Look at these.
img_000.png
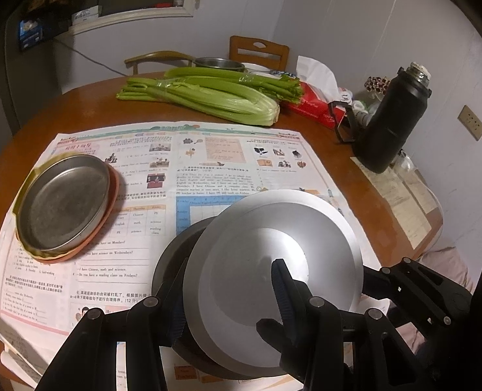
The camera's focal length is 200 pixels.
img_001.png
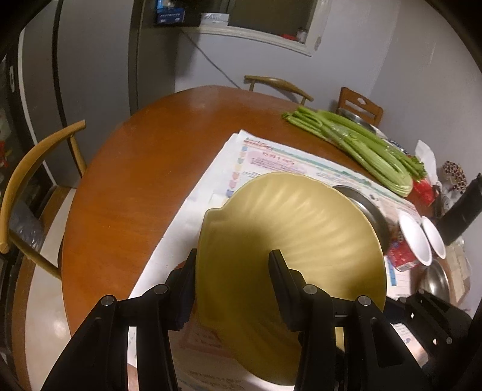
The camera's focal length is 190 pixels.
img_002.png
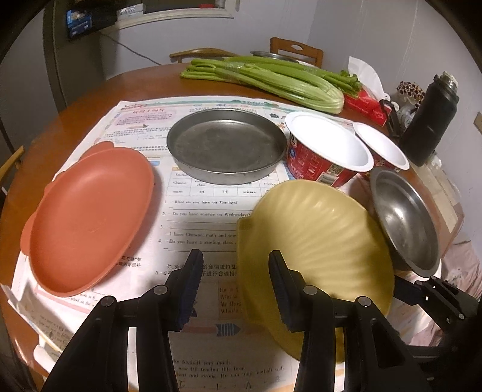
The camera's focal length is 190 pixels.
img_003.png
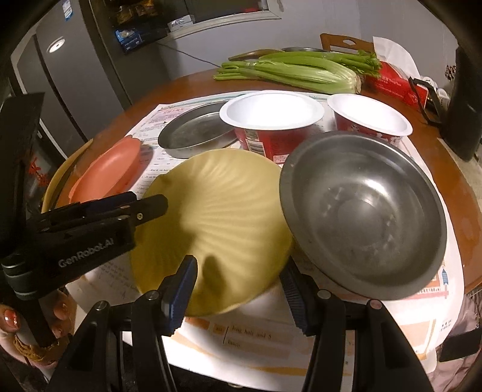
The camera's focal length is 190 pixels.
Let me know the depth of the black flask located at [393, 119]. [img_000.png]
about 31.3cm
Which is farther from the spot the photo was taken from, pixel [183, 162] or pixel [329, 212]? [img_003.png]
pixel [183, 162]
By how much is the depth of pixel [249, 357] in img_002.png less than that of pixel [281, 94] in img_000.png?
31.4cm
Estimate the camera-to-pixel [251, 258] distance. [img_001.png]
about 12.5cm
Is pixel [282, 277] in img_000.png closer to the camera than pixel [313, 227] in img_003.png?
yep
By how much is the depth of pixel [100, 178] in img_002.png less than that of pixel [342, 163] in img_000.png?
23.6cm
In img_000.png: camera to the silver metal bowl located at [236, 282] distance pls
about 12.0cm
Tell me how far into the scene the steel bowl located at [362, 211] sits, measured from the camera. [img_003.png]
about 14.0cm
